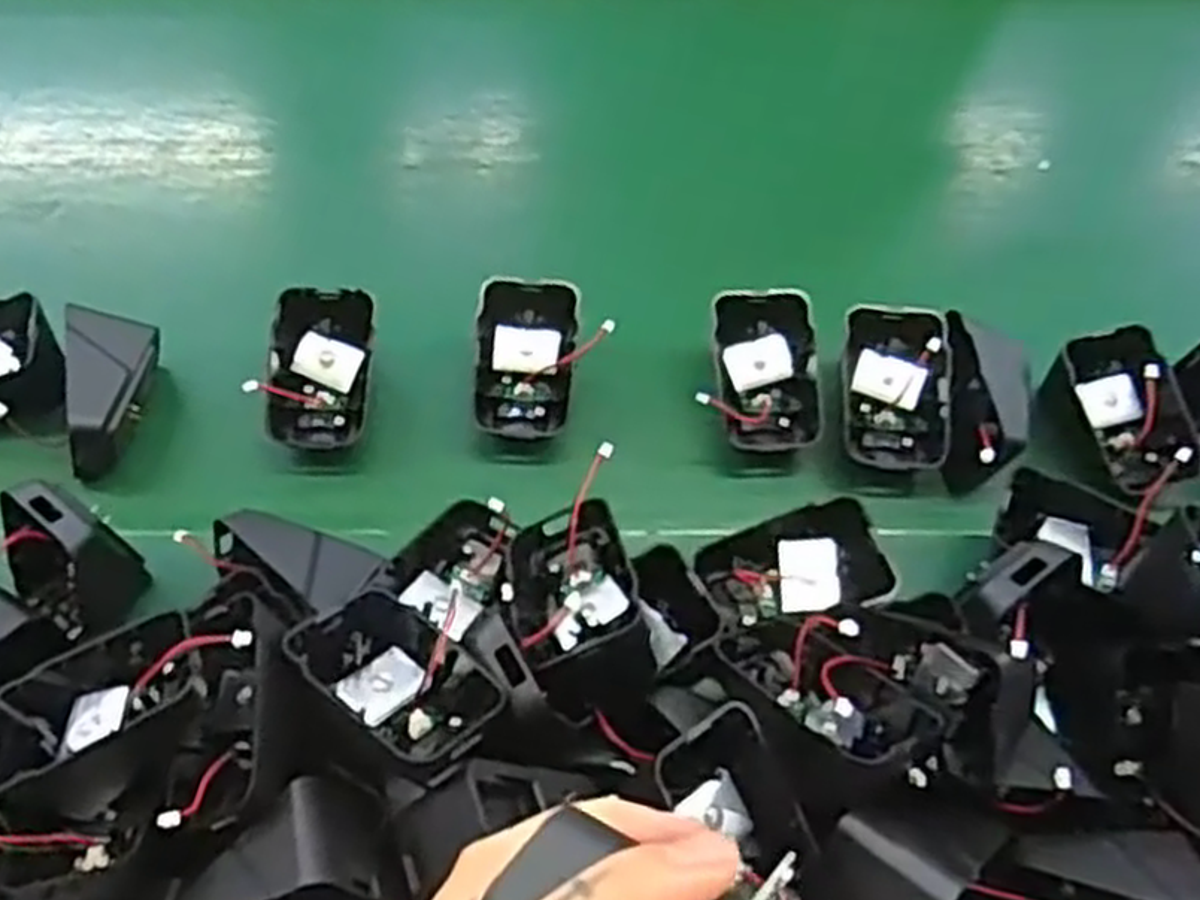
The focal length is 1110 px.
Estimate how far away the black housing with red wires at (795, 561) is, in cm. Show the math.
Edges: (704, 591), (880, 548)
Physical span ≈ 6.9 cm
Apparent span = √((880 - 704)² + (591 - 548)²) = 181 px
Depth = focal length · physical span / apparent span = 1110 · 6.9 / 181 = 42.3 cm
